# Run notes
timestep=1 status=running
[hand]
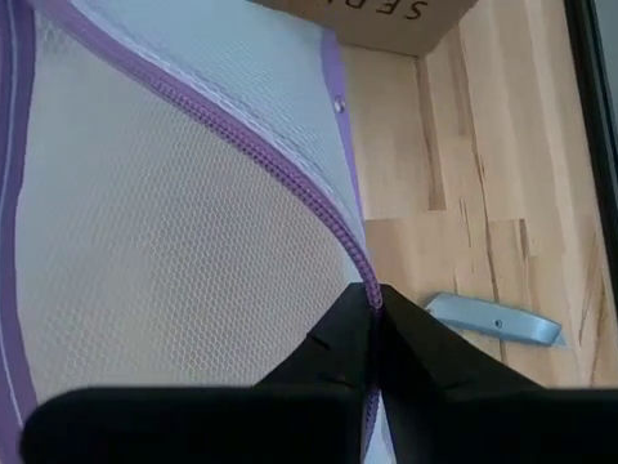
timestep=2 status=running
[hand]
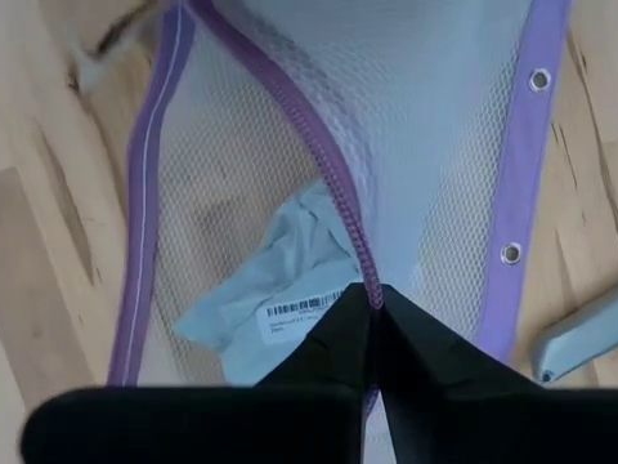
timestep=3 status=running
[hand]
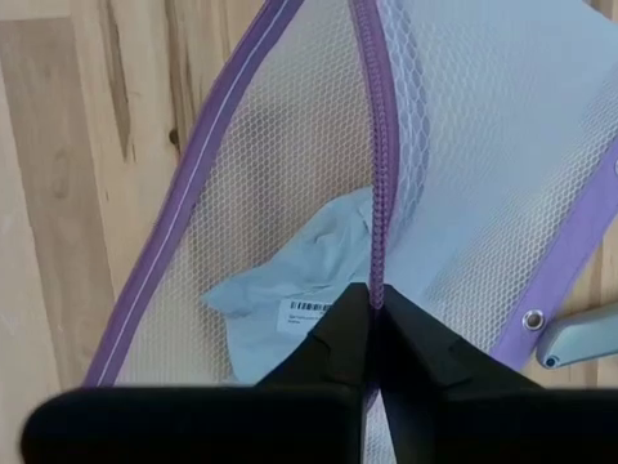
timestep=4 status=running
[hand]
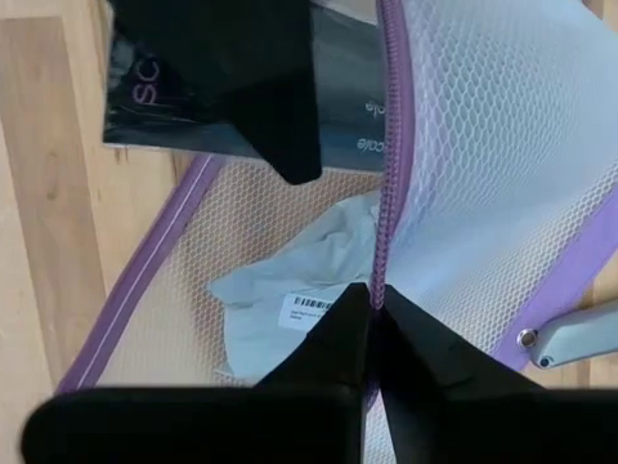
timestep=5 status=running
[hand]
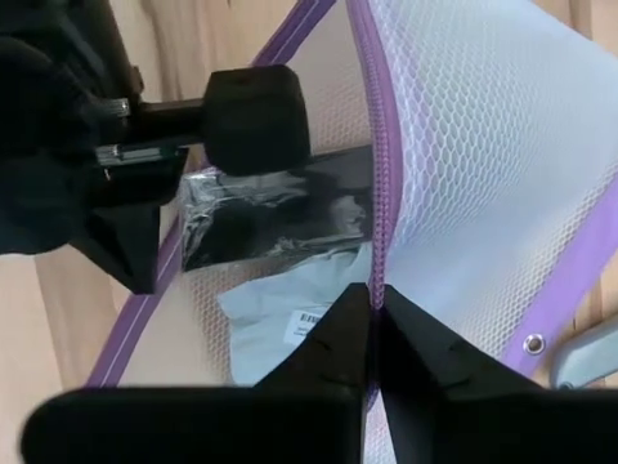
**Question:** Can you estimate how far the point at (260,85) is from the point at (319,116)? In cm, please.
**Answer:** 9.1 cm.

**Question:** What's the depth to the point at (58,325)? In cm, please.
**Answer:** 27.0 cm.

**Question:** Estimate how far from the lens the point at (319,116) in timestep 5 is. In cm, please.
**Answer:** 24.1 cm.

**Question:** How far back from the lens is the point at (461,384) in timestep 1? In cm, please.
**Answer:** 5.7 cm.

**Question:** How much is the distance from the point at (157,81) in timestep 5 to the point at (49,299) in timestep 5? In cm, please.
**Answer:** 15.1 cm.

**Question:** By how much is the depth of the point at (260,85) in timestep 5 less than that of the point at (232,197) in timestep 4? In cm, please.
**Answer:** 9.2 cm.

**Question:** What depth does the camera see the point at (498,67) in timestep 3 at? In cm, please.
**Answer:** 22.8 cm.

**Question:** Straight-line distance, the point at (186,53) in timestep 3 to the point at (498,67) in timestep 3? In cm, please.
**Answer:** 17.8 cm.

